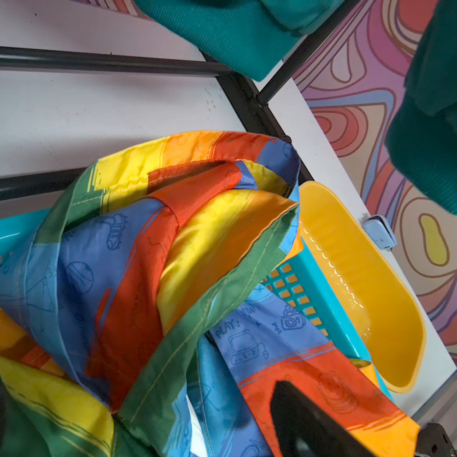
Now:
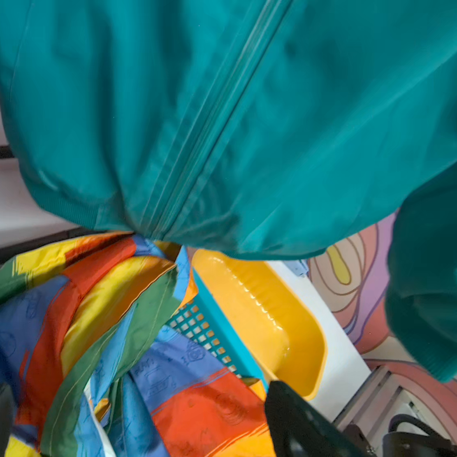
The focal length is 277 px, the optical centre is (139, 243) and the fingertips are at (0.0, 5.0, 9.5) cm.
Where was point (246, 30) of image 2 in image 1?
out of view
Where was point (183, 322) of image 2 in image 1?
[269, 283]
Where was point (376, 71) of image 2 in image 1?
out of view
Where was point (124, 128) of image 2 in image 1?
out of view
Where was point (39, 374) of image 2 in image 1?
[123, 321]
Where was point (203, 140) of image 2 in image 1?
out of view
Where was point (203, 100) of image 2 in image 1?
out of view
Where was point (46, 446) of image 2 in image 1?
[130, 410]
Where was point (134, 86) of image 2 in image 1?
out of view
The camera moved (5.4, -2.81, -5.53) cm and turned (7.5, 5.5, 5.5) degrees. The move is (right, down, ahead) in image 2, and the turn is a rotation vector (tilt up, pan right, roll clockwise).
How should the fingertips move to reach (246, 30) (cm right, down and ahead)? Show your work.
Same point in image 1: out of view, so can't triangulate
Depth ~ 12.8 cm
Right of the camera ~ 5.0 cm
Down from the camera ~ -9.3 cm
Offset = (right, down, depth) - fingertips = (5.0, -9.3, 12.8) - (0.0, 5.0, 9.5) = (5.0, -14.3, 3.3) cm
Between the fingers? no
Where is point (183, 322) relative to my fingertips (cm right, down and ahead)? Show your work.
Same point in image 1: (269, 283)
Lens distortion: small
Corrected for the turn = (269, 283) rotated by (-7.5, -5.5, -5.5) degrees = (245, 307)
Disparity in x = 245 - 183 = 62 px
Pixels from centre = 245 - 139 = 106 px
Depth = (focal length * move right - pixels from centre * move ahead) / disparity = (277 * 5.4 - 106 * (-5.53)) / 62 = (1495.8 - (-586.18)) / 62 = 2081.98 / 62 = 33.6 cm
Right of the camera ~ 5.4 cm
Down from the camera ~ 9.0 cm
Offset = (right, down, depth) - fingertips = (5.4, 9.0, 33.6) - (0.0, 5.0, 9.5) = (5.4, 4.0, 24.1) cm
Between the fingers? no
